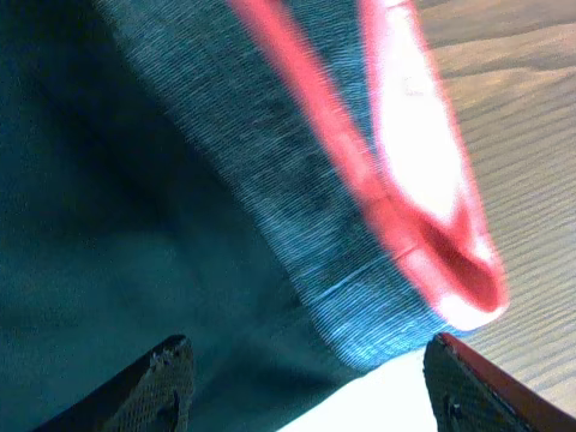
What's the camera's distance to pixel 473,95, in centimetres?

About 18.1 centimetres.

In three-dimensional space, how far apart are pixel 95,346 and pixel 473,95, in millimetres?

About 201 millimetres.

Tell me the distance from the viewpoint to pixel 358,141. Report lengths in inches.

About 5.1 inches.

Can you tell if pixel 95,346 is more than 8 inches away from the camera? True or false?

False.

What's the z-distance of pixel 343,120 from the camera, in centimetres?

About 12.6 centimetres.

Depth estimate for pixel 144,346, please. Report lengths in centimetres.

About 16.5 centimetres.

